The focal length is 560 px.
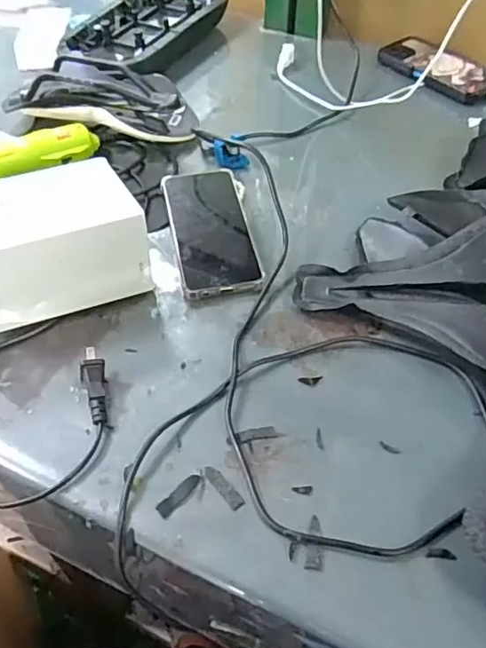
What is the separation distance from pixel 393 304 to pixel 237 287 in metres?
0.141

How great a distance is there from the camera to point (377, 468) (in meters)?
0.420

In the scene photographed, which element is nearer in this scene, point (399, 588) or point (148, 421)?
point (399, 588)

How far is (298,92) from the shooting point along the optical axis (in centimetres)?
77.1

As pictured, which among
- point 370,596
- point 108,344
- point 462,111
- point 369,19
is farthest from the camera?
point 369,19

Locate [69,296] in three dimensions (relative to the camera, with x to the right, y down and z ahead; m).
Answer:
(-0.155, -0.024, 0.500)

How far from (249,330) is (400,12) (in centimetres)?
64.1

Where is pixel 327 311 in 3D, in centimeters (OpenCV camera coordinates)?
(7.6, -1.1, 51.1)

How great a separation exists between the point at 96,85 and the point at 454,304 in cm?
45.8

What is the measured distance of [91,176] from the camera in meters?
0.497

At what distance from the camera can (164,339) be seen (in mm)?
497

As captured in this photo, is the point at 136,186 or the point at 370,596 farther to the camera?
the point at 136,186

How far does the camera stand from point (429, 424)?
44.9 centimetres

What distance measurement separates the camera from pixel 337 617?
1.166 ft

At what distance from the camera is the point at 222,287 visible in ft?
1.735

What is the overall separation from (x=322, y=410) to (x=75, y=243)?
244mm

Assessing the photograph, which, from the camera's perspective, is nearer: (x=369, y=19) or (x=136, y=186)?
(x=136, y=186)

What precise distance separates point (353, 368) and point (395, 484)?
10.8 centimetres

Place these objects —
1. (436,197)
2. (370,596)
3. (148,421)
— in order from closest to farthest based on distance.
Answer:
(370,596), (148,421), (436,197)

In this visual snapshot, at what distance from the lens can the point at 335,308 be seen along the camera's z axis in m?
0.505

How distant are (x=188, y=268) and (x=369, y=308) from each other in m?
0.171

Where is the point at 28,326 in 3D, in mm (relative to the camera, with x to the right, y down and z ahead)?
(-196, 2, 510)

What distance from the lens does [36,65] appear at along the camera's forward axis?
2.624 feet
